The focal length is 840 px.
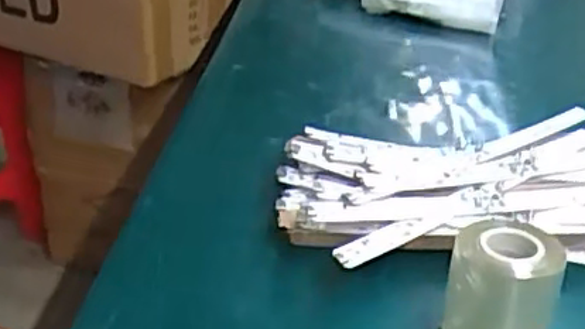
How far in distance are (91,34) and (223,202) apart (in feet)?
3.236

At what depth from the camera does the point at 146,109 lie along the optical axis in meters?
1.615

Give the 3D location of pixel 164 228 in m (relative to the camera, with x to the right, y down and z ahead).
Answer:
(-0.086, 0.044, 0.580)

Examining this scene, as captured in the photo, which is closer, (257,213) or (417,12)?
(257,213)

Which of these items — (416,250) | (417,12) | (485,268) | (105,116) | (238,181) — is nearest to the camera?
(485,268)

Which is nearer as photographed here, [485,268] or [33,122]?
[485,268]

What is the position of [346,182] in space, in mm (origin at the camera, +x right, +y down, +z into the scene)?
(40, 13, 602)

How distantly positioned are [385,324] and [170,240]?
6.05 inches

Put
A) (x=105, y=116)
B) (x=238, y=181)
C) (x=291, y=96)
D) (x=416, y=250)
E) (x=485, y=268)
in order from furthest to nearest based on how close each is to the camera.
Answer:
(x=105, y=116), (x=291, y=96), (x=238, y=181), (x=416, y=250), (x=485, y=268)

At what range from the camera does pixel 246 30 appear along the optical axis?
3.349 feet

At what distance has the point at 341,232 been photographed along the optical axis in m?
0.563

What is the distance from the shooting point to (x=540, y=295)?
0.451 metres

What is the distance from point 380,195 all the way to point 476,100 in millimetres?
328

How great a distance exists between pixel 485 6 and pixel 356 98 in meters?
0.316

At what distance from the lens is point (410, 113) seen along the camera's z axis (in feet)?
2.678

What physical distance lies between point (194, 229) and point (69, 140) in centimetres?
117.1

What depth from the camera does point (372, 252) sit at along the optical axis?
1.763 feet

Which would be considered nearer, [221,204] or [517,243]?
[517,243]

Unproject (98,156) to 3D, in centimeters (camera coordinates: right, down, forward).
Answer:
(-37.7, -1.5, 168.3)

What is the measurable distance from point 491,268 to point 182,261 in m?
0.198

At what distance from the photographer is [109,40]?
1.512 metres

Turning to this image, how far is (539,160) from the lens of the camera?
64.7 centimetres

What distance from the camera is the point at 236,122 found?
756 mm
